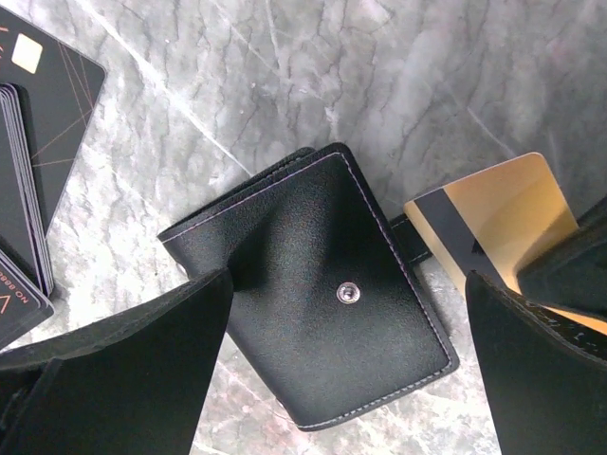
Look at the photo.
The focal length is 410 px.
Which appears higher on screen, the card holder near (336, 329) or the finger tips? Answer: The finger tips.
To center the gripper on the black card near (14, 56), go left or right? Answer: Left.
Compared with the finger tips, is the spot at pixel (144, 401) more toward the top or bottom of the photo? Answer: Bottom.
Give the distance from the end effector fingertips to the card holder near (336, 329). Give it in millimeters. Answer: 24 millimeters.
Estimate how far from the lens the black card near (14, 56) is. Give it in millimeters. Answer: 145 millimeters.
